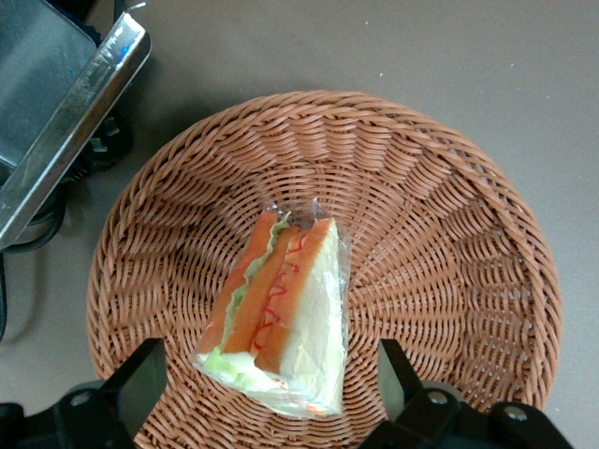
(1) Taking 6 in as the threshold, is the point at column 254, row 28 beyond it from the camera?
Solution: yes
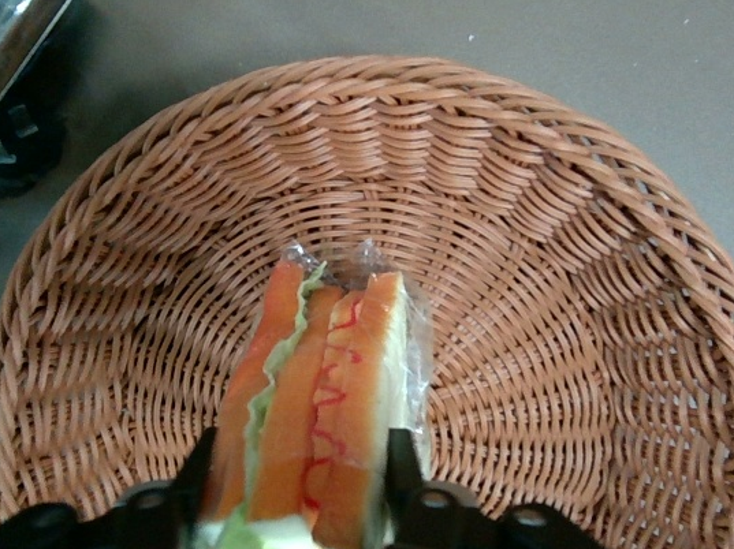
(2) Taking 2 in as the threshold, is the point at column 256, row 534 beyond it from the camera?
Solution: yes
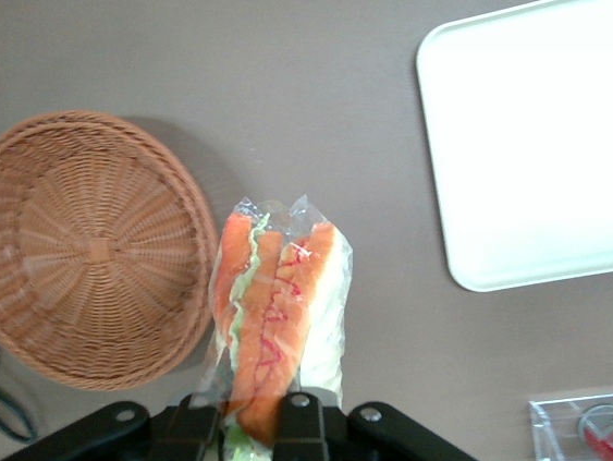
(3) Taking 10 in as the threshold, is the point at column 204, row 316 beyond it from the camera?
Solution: yes
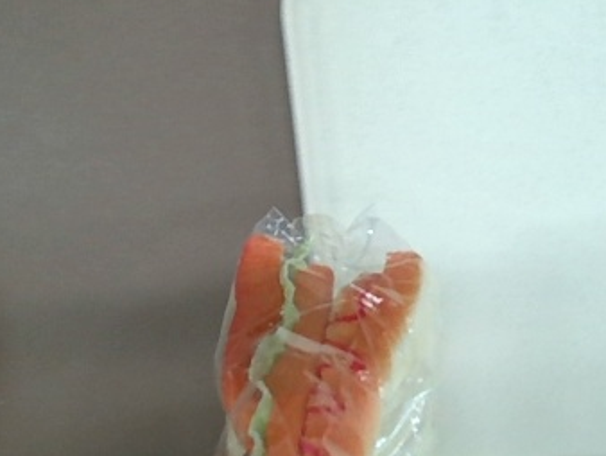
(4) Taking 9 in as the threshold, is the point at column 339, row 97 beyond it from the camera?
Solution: yes
